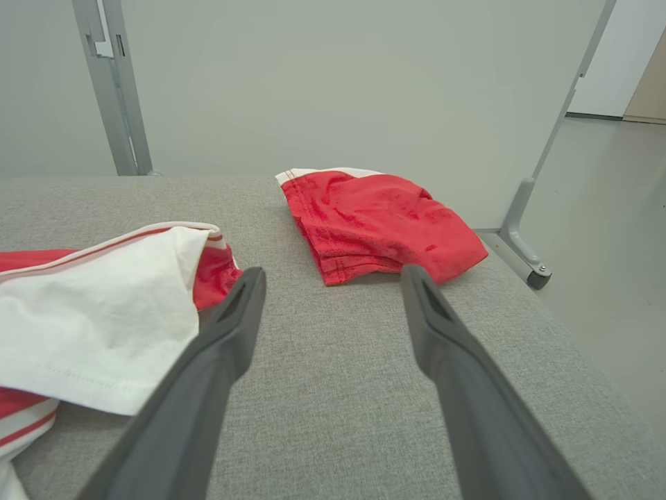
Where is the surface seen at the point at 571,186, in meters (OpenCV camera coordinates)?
(1.376, -0.366, 1.982)

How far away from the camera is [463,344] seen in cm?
7.9

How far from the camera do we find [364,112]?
2.389ft

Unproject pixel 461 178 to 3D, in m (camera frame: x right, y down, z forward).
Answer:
(0.335, -0.188, 0.898)

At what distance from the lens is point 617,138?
111.17 inches

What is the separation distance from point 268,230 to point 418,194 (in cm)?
16.2

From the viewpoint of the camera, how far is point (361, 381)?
22.5cm

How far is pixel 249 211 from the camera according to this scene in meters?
0.37

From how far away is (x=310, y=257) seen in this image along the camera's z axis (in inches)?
12.54

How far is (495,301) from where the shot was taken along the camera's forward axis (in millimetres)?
312

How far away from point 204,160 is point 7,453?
2.107 ft

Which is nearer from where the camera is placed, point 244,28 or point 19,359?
point 19,359

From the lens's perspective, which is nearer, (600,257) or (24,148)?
(24,148)

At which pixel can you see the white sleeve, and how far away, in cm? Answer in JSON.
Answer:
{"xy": [78, 333], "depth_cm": 17.1}

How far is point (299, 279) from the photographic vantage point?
29.2 centimetres

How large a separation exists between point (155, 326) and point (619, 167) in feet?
9.87

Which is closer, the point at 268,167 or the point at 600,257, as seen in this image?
the point at 268,167

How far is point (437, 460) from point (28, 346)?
224mm
